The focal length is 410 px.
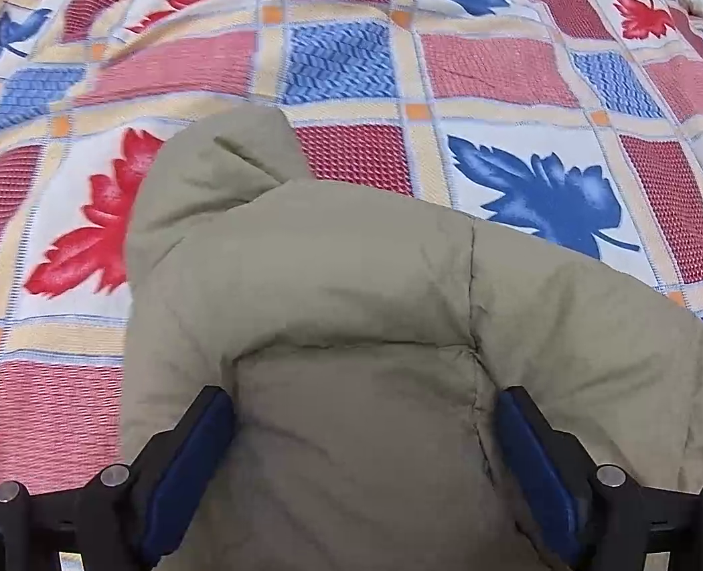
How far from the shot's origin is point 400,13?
0.329 meters

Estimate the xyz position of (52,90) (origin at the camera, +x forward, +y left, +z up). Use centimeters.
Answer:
(27.0, 27.2, 17.4)

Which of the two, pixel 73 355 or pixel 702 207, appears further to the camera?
pixel 702 207

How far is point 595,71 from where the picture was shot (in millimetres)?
335

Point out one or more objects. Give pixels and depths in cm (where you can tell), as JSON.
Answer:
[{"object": "patchwork bedspread", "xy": [348, 51], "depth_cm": 31.7}, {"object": "puffy khaki jacket", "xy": [361, 280]}]

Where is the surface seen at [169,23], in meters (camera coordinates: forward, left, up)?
(0.299, 0.170, 0.242)

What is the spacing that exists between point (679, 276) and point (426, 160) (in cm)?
21.7

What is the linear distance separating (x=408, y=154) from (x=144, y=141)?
19.3 cm

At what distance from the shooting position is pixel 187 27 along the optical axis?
0.302m

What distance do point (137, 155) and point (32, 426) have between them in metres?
0.194

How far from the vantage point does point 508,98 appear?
31.2 cm

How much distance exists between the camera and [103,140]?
255 mm

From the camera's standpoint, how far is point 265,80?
0.964 ft

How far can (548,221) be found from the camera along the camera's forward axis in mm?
258

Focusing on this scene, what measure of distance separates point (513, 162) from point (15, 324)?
1.200 feet

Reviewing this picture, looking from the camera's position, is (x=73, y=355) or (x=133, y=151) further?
(x=133, y=151)

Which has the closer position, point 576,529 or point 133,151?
point 576,529

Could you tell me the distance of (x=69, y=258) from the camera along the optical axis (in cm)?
22.7
